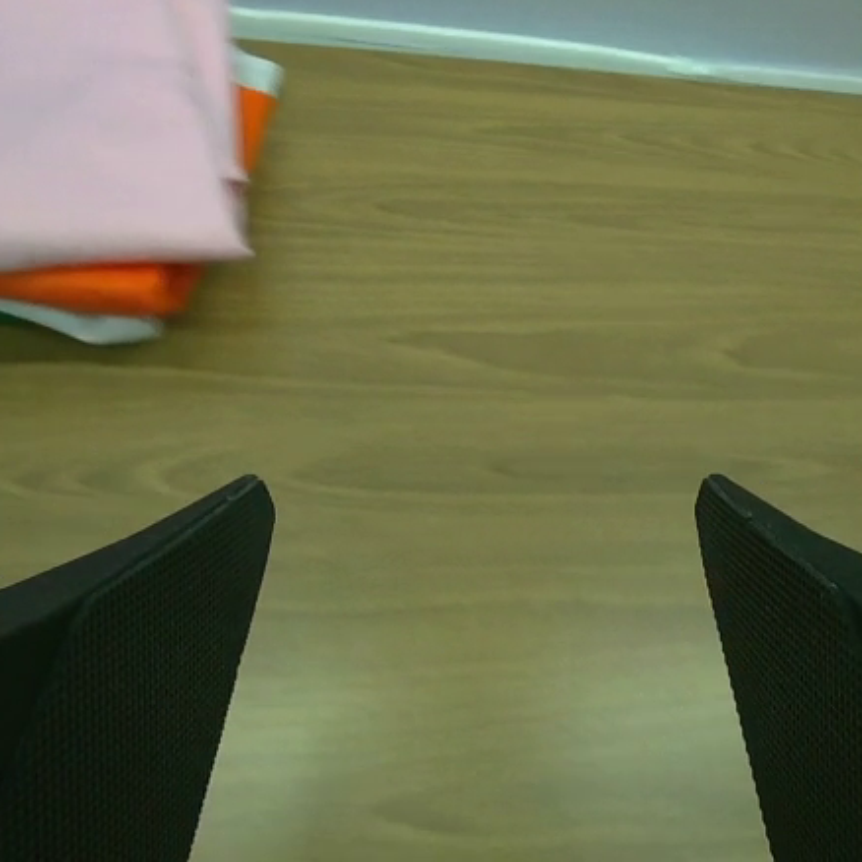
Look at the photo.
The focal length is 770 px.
Question: Given the gripper's current pointing direction, how far ahead of the fingertips is the pink cloth located at (50, 134)?
a) 41.1 centimeters b) 73.9 centimeters c) 22.9 centimeters d) 12.8 centimeters
Answer: c

Question: How much lateral travel brings the tool tip in line with the pink cloth located at (50, 134)?
a) 20.1 centimeters to the left b) 20.1 centimeters to the right
Answer: a

